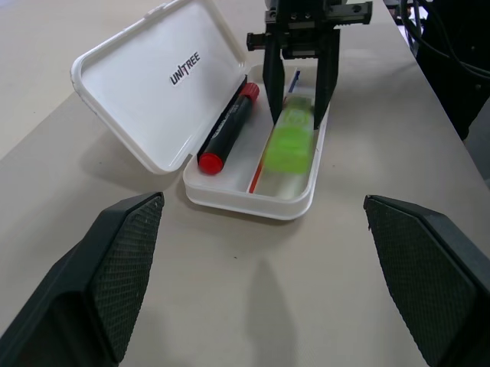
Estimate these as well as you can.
Q1. Wider than 0.05 metres? I mean the lime-green highlighter. True or false?
A1. False

Q2. The lime-green highlighter at (289, 148) and the marker at (217, 152): distance? (Unit: metres) A rough figure will do.
A2. Approx. 0.05 metres

